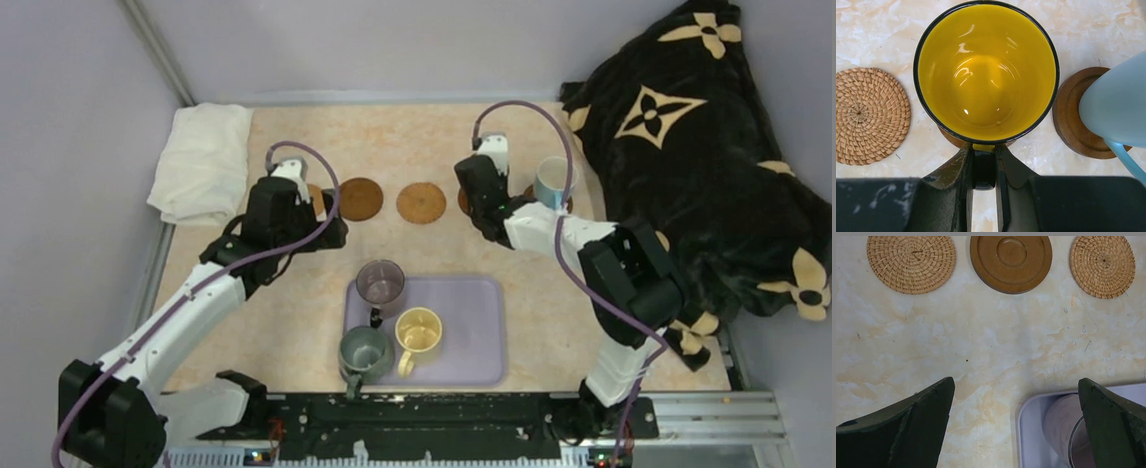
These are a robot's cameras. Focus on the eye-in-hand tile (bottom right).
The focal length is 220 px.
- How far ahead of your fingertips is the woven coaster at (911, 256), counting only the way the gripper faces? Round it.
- 7 in
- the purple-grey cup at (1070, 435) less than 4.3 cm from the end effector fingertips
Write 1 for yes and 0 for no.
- 0
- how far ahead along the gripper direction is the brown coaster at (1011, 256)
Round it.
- 8 in
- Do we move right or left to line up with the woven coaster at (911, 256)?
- left
